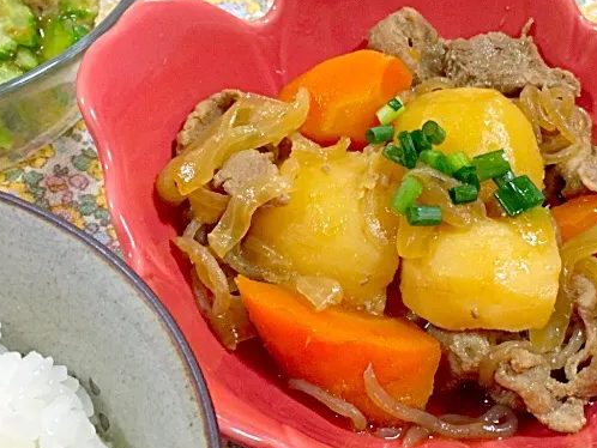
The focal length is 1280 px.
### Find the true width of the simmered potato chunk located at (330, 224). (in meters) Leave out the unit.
0.040

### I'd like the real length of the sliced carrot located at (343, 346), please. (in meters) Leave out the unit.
0.048

